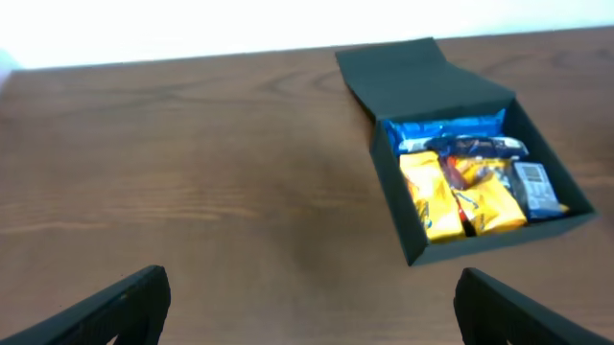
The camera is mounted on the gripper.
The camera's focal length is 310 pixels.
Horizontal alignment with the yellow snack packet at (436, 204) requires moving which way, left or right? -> right
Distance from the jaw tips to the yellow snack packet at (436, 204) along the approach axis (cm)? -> 23.5 cm
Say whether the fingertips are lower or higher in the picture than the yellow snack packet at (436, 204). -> lower
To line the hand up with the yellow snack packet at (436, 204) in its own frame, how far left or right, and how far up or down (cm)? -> 14.5 cm to the right / 11.8 cm down
